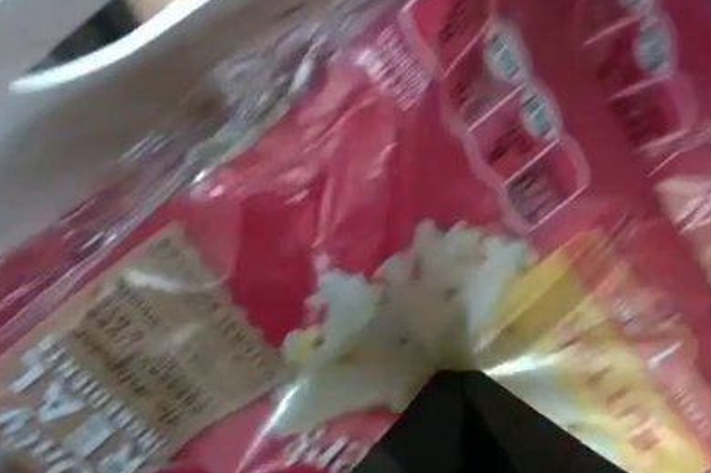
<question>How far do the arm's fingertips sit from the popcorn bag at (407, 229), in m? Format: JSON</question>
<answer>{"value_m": 0.033}</answer>
